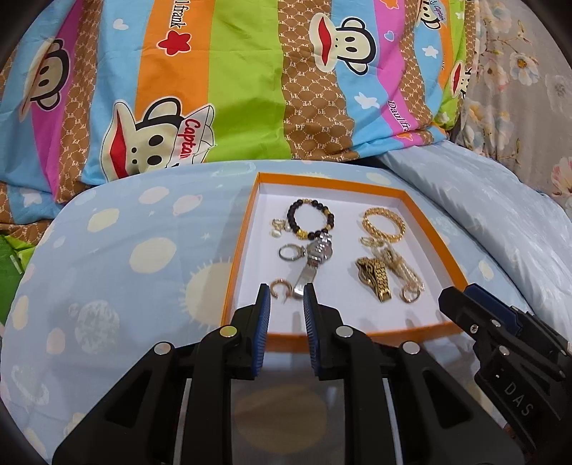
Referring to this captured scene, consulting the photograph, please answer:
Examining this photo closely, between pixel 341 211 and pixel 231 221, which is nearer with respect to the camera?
pixel 231 221

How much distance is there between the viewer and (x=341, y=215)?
0.259m

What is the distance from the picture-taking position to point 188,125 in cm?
31.7

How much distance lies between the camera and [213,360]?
2.39 inches

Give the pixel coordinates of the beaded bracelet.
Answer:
(310, 222)

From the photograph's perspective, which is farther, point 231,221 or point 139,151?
point 139,151

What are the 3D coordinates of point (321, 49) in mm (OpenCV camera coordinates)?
(81, -412, 364)

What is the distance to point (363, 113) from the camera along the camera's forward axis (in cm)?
40.5

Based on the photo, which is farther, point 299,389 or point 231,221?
point 231,221

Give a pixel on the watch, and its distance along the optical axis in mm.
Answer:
(316, 259), 185 mm

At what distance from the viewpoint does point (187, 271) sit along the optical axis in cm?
17.4

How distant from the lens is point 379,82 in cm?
43.1

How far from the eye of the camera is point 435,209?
0.312 meters

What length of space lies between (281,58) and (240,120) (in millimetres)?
161

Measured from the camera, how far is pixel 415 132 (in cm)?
49.4

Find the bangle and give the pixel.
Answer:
(384, 225)

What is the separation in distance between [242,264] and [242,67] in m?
0.365

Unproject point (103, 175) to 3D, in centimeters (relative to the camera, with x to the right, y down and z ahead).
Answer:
(-31.8, -10.0, 27.6)

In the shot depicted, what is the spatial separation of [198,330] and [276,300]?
64mm

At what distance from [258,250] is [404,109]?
57.6cm

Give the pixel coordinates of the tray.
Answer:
[247, 229]
